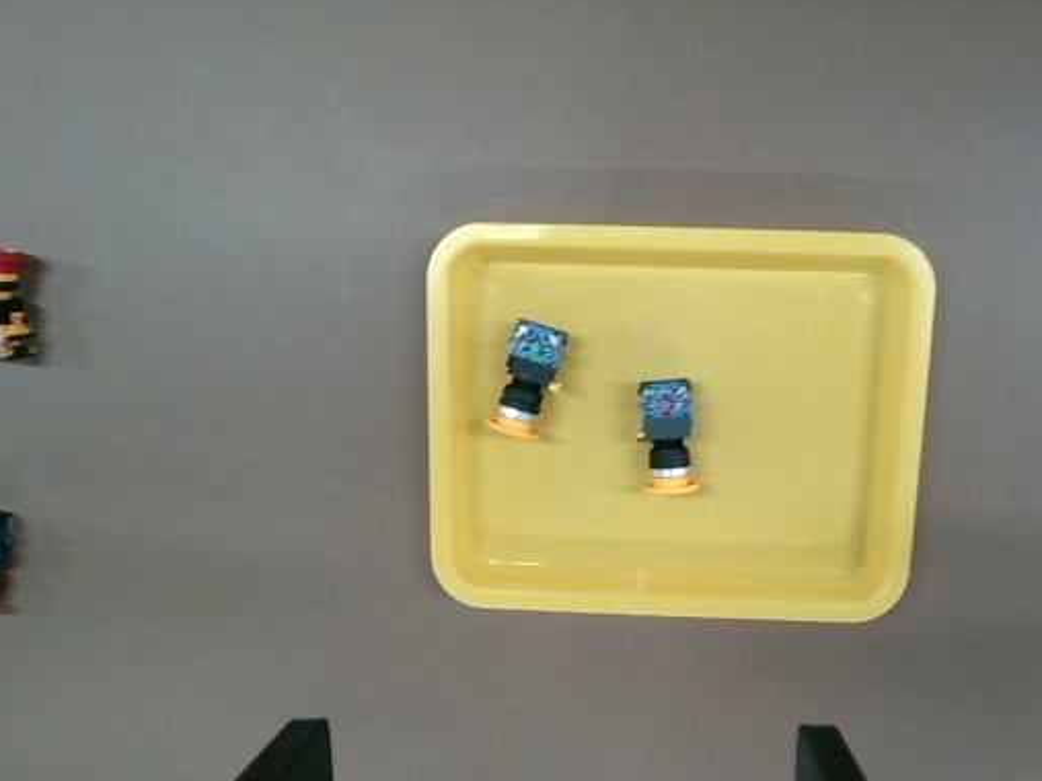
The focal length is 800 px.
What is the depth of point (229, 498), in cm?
58.9
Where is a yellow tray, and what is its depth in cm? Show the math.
Pixel: (796, 333)
Edge pixels: (429, 413), (920, 430)
Span in pixels = √((920 - 429)² + (430 - 413)²) = 491 px
True span ≈ 33.2 cm
Distance = focal length × true span / span in pixels = 800 × 33.2 / 491 = 54.1 cm
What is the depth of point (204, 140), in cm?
54.4
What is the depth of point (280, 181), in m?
0.547
